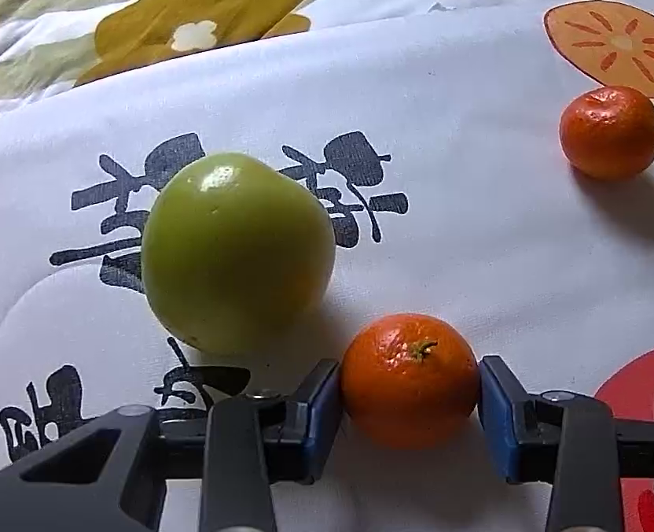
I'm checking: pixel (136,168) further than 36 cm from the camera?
no
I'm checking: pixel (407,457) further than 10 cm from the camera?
yes
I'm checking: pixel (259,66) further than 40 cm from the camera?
no
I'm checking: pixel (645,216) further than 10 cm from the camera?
yes
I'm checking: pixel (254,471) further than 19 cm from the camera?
no
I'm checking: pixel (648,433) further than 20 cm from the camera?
no
